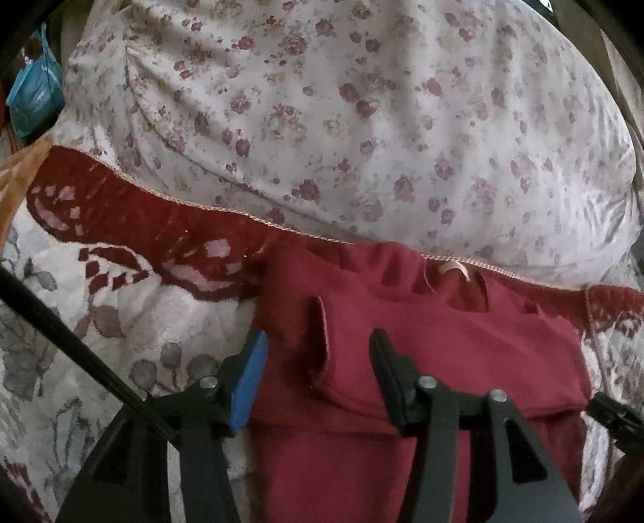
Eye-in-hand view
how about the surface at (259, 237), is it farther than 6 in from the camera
yes

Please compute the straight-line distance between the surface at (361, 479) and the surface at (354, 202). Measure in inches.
about 10.7 in

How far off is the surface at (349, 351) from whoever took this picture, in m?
about 0.148 m

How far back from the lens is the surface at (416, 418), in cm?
about 6.4 cm

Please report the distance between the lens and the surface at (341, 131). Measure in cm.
about 25.3 cm

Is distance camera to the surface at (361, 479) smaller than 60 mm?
no

